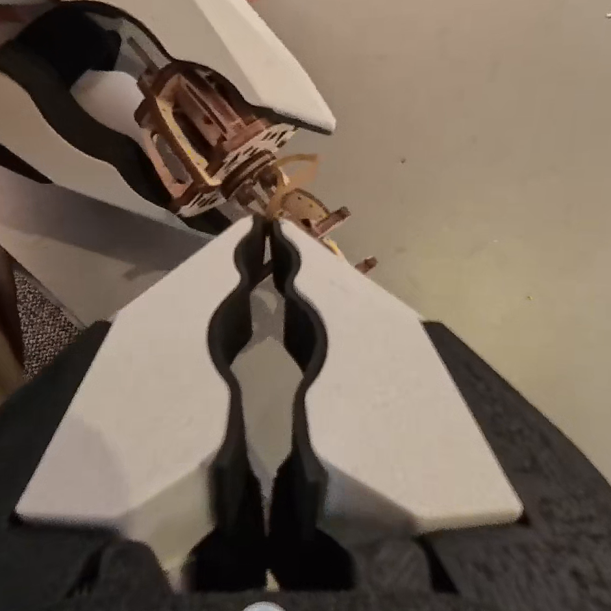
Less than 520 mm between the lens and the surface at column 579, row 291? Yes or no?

yes

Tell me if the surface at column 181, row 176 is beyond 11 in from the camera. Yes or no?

no

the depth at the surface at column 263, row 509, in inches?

7.9 in

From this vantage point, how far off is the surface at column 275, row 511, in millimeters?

199 mm

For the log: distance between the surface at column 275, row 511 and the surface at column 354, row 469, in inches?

5.5 in

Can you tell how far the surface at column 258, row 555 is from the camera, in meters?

0.200 m

